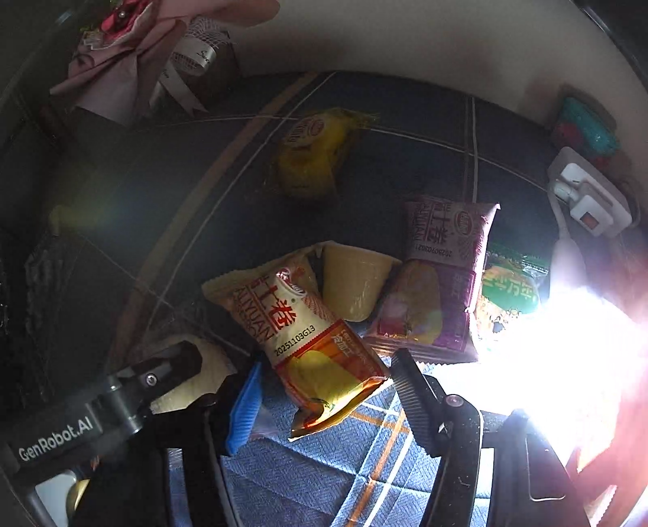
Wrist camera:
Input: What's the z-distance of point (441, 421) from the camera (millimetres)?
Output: ~62 millimetres.
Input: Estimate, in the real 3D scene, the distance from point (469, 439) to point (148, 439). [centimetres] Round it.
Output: ~10 centimetres.
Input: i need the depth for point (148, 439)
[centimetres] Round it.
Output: ~5 centimetres.
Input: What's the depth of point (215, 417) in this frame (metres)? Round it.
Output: ~0.07 metres.
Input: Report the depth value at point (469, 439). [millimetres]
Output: ~54 millimetres.
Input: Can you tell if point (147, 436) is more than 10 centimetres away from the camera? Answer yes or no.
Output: No.
